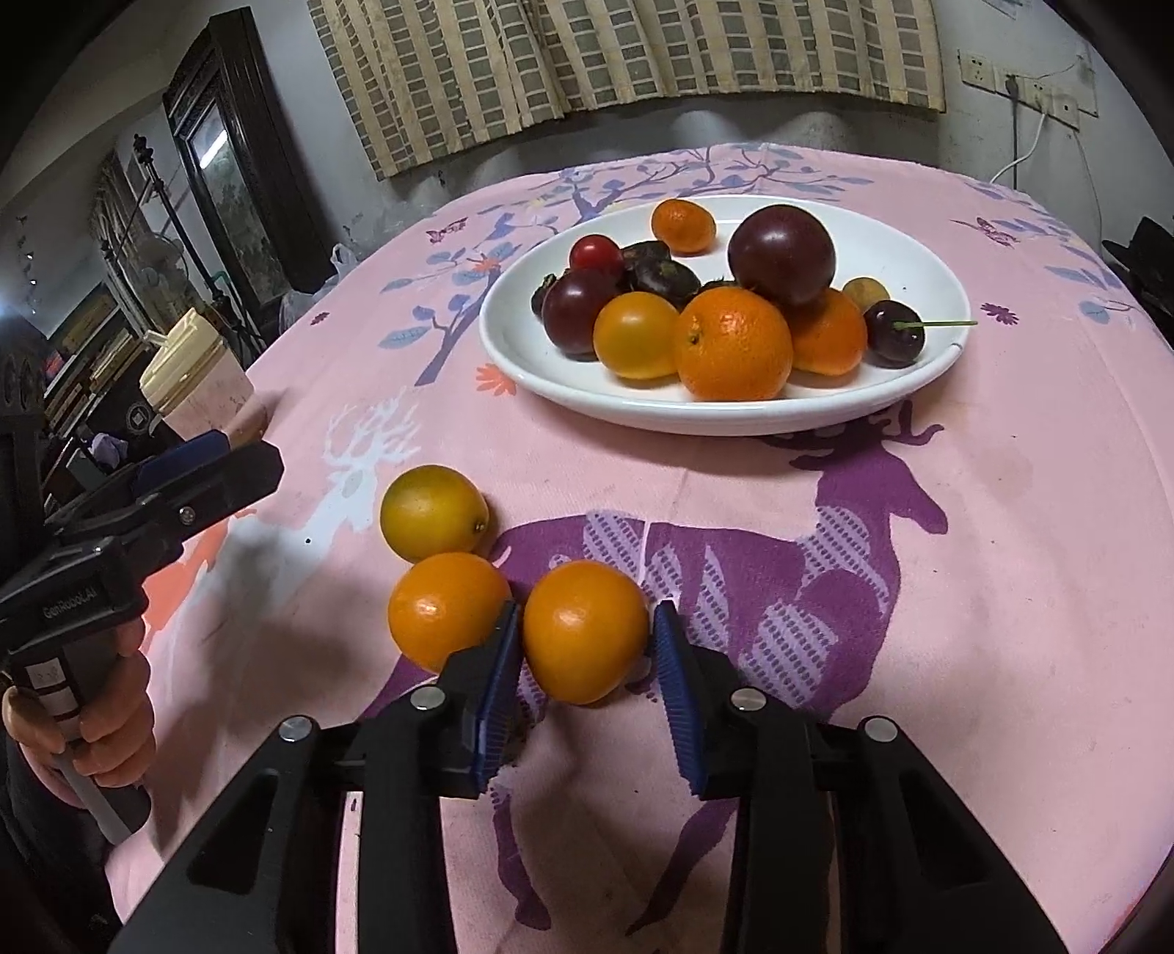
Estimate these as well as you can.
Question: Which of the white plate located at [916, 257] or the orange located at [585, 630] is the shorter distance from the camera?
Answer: The orange is closer.

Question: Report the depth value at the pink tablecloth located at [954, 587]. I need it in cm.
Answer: Close to 10.4 cm.

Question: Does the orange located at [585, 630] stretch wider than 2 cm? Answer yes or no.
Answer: yes

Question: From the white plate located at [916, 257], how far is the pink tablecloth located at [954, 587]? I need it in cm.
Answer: About 19.8 cm apart.

